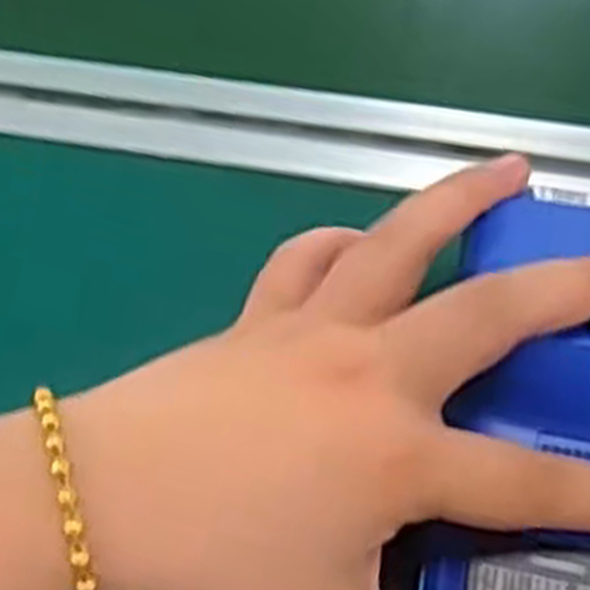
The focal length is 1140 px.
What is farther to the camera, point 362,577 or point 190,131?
point 190,131

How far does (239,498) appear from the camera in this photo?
0.304 m

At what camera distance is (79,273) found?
1.527 feet

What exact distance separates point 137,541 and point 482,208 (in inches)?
5.64

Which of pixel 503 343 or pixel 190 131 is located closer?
pixel 503 343

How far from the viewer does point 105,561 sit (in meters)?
0.296

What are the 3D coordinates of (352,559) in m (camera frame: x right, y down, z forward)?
(0.014, 0.068, 0.310)

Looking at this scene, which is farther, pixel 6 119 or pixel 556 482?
pixel 6 119

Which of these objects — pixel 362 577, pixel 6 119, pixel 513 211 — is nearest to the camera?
pixel 362 577

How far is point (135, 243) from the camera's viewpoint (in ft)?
1.538

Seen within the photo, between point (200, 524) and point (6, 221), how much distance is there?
0.207 m

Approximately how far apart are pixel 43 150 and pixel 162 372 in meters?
0.170

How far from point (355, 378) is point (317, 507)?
0.125ft

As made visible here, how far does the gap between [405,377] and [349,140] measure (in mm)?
166

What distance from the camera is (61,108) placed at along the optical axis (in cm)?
47.1

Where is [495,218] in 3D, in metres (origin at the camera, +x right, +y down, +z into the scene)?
(0.061, -0.024, 0.361)

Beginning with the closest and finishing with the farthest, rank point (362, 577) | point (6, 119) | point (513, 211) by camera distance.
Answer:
point (362, 577), point (513, 211), point (6, 119)

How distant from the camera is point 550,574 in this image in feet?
1.112

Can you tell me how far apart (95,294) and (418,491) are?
0.637 feet

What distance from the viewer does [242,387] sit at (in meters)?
0.327

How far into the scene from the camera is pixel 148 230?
1.540ft

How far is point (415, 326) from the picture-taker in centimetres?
32.8

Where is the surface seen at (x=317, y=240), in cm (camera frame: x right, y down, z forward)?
(0.7, -1.7, 36.4)
